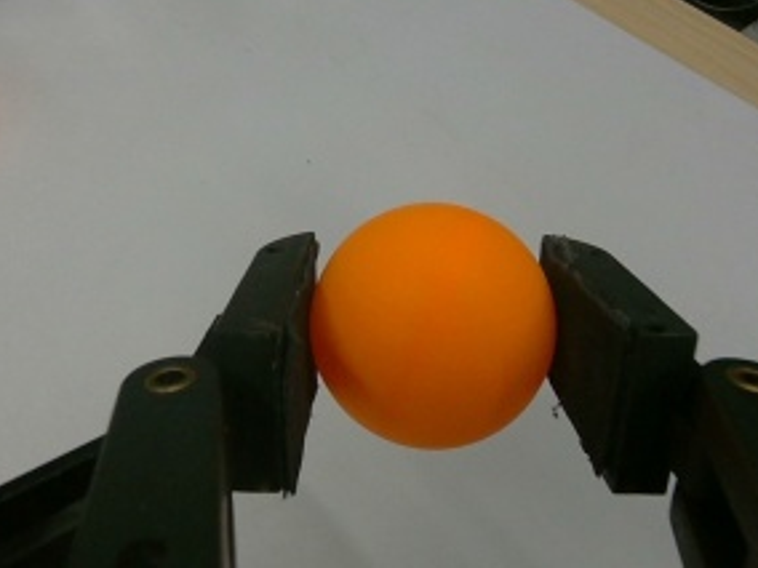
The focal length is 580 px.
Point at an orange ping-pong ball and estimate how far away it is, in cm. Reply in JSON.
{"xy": [433, 305], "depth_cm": 8.1}
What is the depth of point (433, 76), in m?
0.28
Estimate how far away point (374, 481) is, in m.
0.18
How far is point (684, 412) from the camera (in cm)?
7.3
